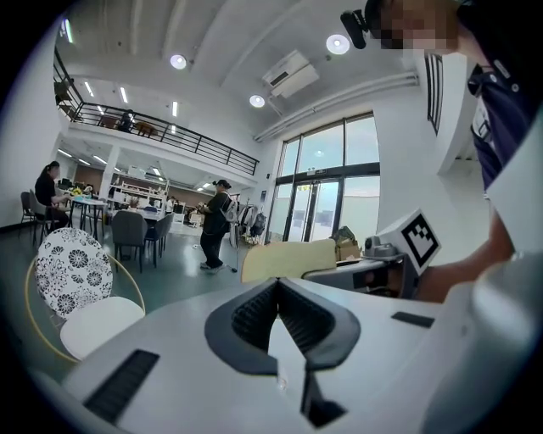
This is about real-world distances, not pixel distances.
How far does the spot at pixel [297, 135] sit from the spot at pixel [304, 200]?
2.49 meters
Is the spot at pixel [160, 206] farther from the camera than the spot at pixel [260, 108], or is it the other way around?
the spot at pixel [260, 108]
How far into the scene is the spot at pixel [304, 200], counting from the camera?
3.66 meters
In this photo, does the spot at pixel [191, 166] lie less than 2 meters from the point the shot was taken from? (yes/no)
no
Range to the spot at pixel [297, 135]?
4.10 meters
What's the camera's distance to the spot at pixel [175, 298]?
1.01 meters
